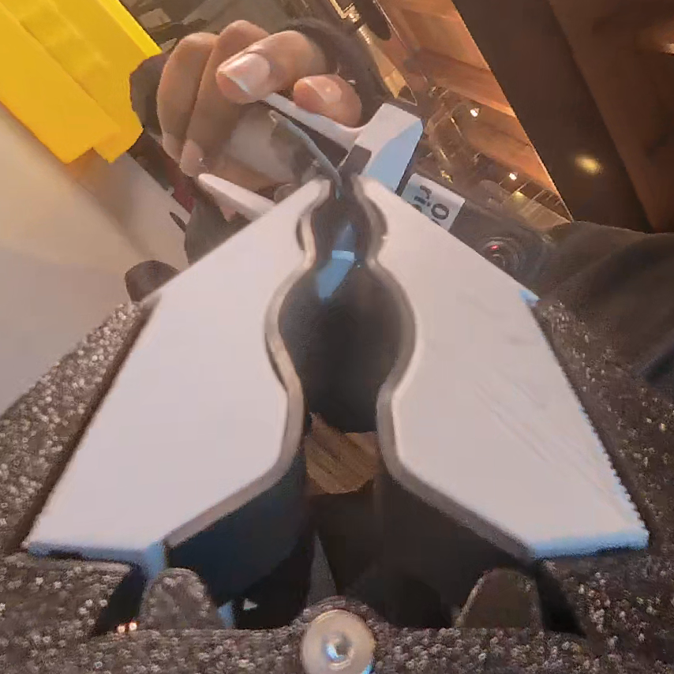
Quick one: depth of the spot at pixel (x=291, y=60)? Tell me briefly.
Close to 20.0 centimetres.

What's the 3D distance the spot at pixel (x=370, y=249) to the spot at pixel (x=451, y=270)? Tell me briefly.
Just about 2.3 centimetres.

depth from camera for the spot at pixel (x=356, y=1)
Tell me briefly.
Estimated at 400.9 centimetres.

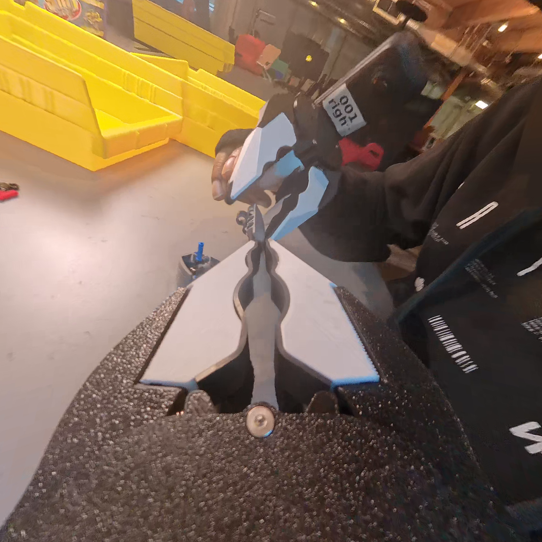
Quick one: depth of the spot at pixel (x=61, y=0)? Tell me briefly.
Close to 40.3 centimetres.

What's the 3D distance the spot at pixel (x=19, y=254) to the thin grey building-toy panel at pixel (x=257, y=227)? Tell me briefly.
Just about 19.5 centimetres.

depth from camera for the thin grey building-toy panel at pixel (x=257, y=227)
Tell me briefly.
Estimated at 14.4 centimetres.

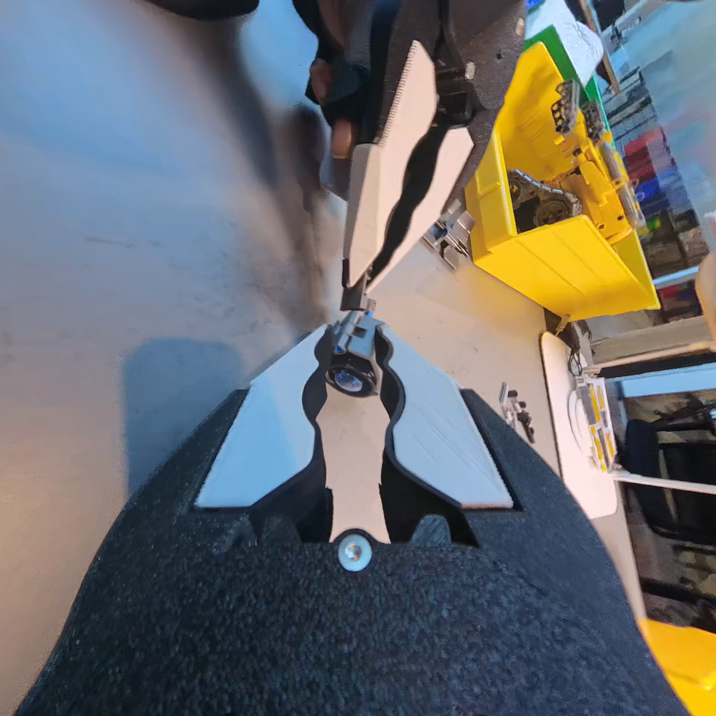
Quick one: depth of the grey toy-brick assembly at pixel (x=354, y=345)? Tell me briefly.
Close to 14.5 centimetres.

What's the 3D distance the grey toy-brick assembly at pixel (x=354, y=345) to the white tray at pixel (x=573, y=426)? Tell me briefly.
Just about 36.6 centimetres.

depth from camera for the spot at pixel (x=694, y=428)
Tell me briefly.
Estimated at 159.7 centimetres.

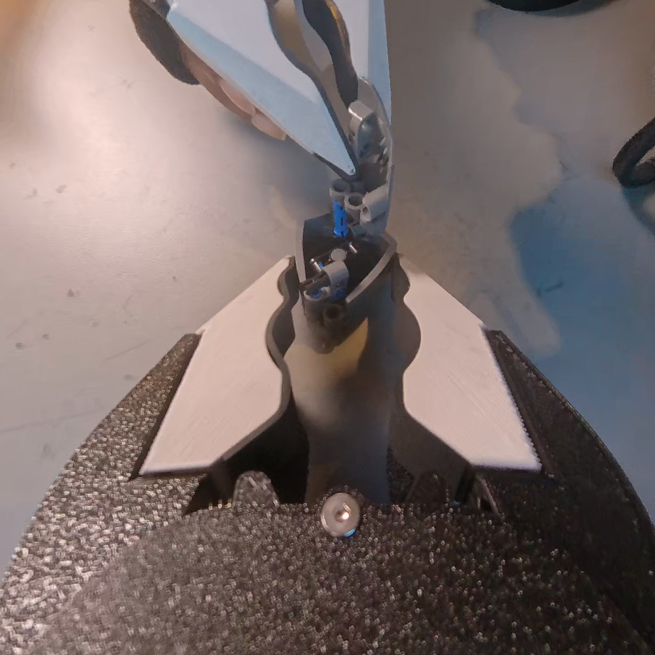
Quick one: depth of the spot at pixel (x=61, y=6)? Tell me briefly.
Close to 19.0 centimetres.

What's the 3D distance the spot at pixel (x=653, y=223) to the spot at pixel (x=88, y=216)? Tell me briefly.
Just about 28.2 centimetres.

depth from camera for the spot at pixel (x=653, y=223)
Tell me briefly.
Estimated at 16.2 centimetres.

